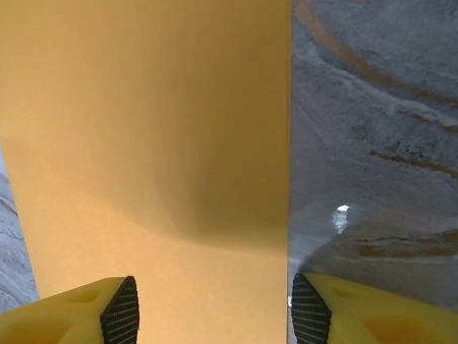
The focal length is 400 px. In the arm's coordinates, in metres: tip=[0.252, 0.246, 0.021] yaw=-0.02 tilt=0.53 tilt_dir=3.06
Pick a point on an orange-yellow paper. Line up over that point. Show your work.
Orange-yellow paper: pixel (130, 19)
Where the gripper would land: (235, 268)
Gap right in the picture ≈ -0.024 m
Gap up in the picture ≈ 0.061 m
Picture right, in the arm's axes = (cos(yaw), sin(yaw)) = (cos(-0.02), sin(-0.02)) = (1.000, -0.020)
Picture up, in the arm's axes = (-sin(yaw), cos(yaw)) = (0.020, 1.000)
Move = gap right × picture right + gap up × picture up = -0.024 × (1.000, -0.020) + 0.061 × (0.020, 1.000) = (-0.023, 0.061) m
Target = tip + move = (0.252, 0.246) + (-0.023, 0.061) = (0.229, 0.307) m
Distance to move = √((-0.023)² + 0.061²) = 0.065 m
Lined up already (within 0.02 m)? 0.065 ≥ 0.02, so no
